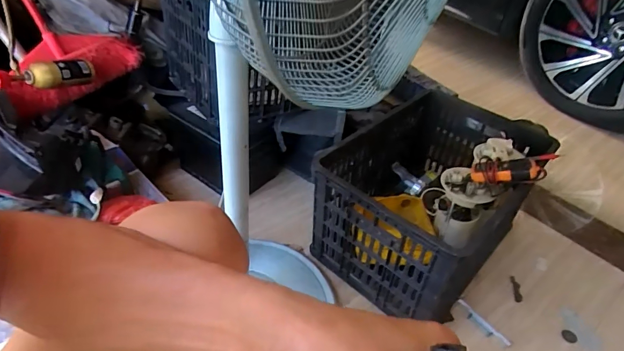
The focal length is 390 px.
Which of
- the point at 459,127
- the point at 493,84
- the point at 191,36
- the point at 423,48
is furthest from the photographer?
the point at 423,48

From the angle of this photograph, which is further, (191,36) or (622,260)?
(622,260)

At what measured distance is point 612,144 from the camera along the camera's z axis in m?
1.331

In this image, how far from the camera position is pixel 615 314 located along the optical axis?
0.830 meters

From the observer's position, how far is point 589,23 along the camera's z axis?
134.4 centimetres

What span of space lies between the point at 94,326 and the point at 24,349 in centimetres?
10.9

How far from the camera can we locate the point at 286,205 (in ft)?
3.387

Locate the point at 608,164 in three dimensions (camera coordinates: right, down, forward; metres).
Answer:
(0.934, -0.035, 1.238)

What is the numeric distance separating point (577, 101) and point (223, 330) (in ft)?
5.249

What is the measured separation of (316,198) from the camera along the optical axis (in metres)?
0.792

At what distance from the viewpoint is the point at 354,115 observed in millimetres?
1015

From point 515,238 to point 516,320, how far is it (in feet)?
0.775

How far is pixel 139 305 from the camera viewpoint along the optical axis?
240 millimetres

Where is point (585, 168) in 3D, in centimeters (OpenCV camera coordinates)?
(83.8, -2.2, 120.3)

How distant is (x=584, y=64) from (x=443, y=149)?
738mm

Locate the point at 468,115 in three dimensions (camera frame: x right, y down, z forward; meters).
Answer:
(0.405, -0.156, 1.015)

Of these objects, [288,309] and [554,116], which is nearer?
[288,309]

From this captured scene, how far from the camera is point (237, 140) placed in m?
0.502

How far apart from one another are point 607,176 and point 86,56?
1496 millimetres

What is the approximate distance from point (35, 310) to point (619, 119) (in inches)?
66.08

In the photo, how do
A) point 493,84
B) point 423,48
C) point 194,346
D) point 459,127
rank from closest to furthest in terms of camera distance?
point 194,346 < point 459,127 < point 493,84 < point 423,48

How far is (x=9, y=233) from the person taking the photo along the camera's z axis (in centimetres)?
26.3

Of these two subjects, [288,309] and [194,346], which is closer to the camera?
[288,309]
